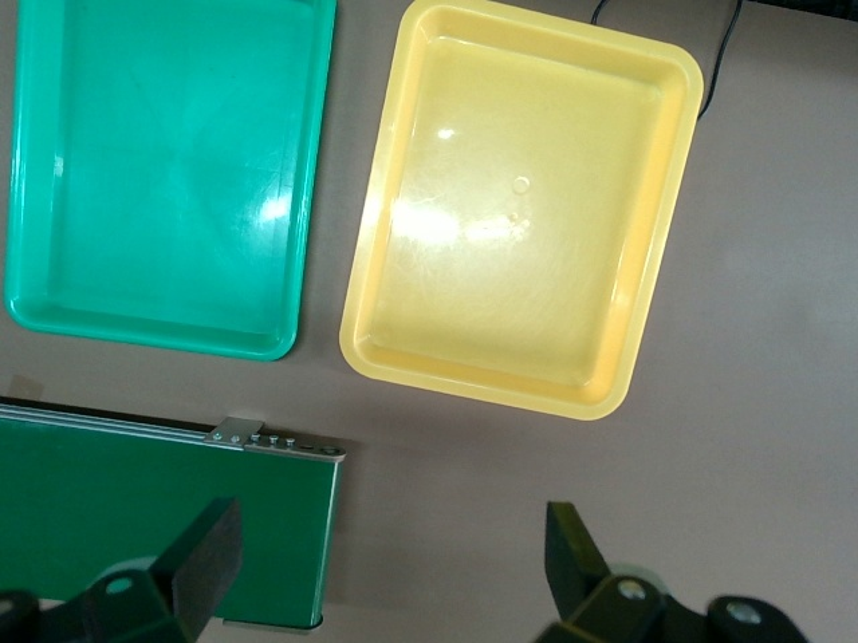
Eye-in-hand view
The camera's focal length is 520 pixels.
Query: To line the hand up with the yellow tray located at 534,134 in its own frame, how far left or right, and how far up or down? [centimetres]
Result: right by 10.6 cm, then up by 19.4 cm
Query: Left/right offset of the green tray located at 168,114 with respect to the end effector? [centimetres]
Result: left by 22.1 cm
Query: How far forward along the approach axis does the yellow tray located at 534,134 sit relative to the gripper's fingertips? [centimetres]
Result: 32.8 cm
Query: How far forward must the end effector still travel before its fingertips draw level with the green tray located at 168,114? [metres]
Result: 0.321 m
